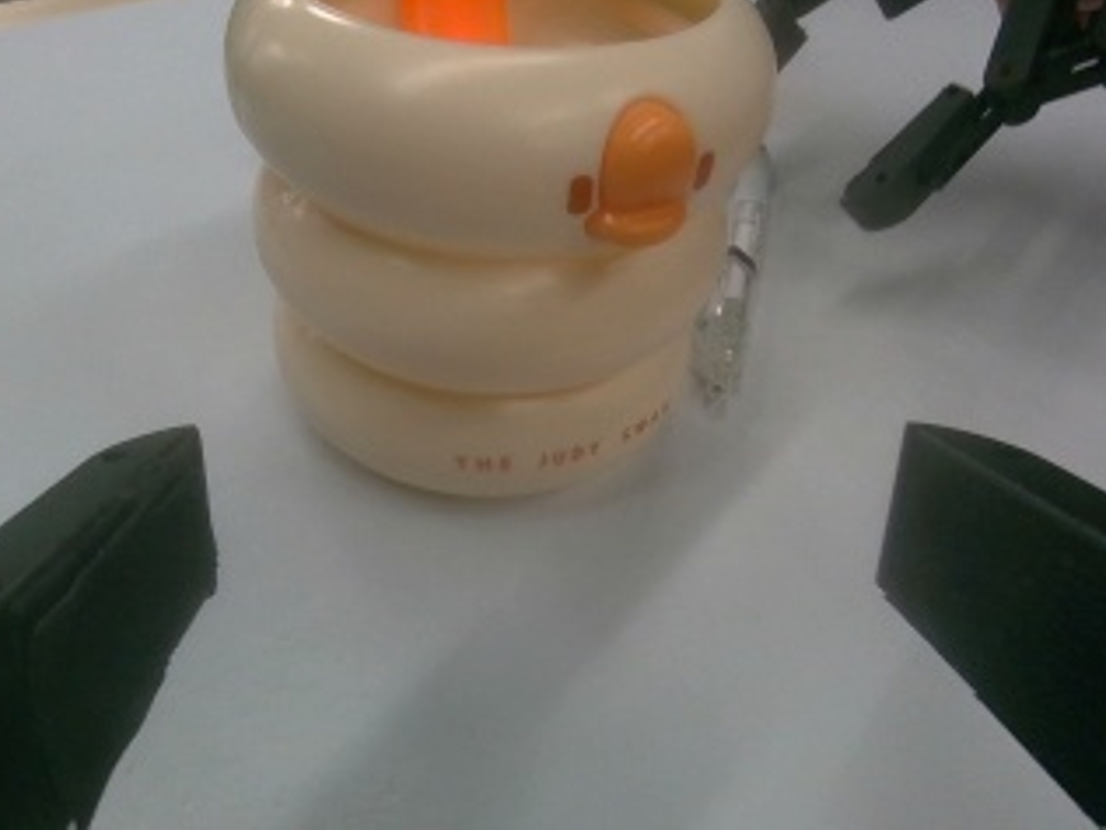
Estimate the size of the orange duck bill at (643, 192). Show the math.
Actual size ≈ 2.1 cm
Opposite edges: (632, 245), (663, 101)
Size in pixels = √((663 - 632)² + (245 - 101)²) = 147 px
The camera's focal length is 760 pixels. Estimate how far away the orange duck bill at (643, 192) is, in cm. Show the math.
Distance from the camera = focal length · actual size / size in pixels = 760 · 2.1 / 147 = 10.9 cm
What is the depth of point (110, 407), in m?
0.196
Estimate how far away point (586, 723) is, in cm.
14.6
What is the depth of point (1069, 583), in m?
0.069
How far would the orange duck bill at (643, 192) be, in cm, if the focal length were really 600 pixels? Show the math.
Distance from the camera = focal length · actual size / size in pixels = 600 · 2.1 / 147 = 8.6 cm
